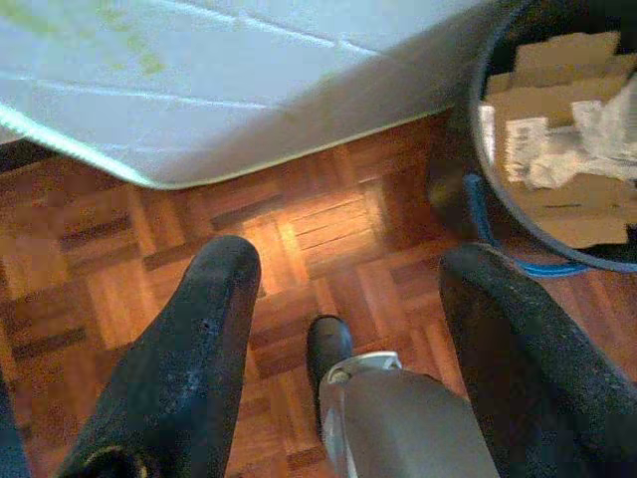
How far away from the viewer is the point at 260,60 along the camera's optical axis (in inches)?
12.77

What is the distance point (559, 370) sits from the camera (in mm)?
60

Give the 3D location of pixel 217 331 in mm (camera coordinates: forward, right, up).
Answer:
(65, -17, -15)

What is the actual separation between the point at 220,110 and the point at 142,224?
13.42 inches

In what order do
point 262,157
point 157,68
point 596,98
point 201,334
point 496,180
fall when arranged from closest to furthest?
point 201,334 → point 157,68 → point 496,180 → point 596,98 → point 262,157

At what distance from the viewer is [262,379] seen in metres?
0.635

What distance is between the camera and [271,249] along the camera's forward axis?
0.646 metres

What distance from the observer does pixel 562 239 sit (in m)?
0.428

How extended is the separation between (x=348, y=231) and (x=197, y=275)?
1.867 ft

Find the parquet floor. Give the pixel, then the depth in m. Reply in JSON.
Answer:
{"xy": [328, 220], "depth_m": 0.643}

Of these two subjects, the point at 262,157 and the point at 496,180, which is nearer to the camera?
the point at 496,180

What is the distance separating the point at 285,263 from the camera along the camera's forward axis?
644 millimetres

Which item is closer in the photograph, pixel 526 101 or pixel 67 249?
pixel 526 101

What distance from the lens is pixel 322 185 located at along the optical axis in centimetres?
64.3

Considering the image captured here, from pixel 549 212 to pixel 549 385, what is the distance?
1.511 feet

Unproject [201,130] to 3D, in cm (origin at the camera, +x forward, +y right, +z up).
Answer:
(41.5, -12.5, 11.4)

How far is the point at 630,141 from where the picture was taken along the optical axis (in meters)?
0.457

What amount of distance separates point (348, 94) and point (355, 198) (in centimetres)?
21.0
